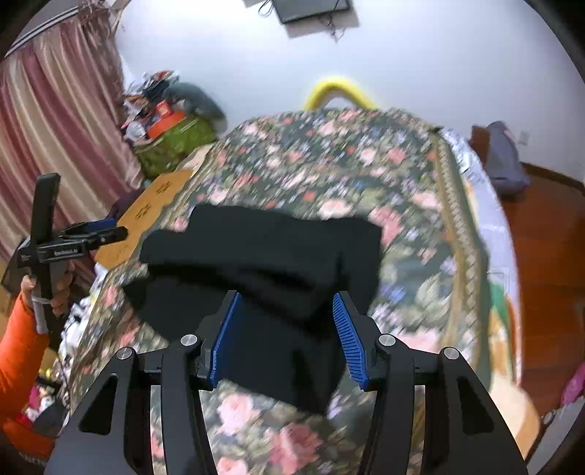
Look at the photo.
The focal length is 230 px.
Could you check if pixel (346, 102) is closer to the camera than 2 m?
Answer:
Yep.
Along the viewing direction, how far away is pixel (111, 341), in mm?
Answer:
Measured from the camera, pixel (111, 341) is 252 mm away.
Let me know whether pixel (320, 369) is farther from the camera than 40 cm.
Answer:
Nope.
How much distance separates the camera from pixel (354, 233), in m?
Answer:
In this image, the depth of pixel (354, 233) is roughly 0.239 m.
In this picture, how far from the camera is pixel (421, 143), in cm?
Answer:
The distance from the camera to pixel (421, 143) is 40.7 cm.
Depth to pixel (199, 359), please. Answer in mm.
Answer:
The depth of pixel (199, 359) is 70 mm.
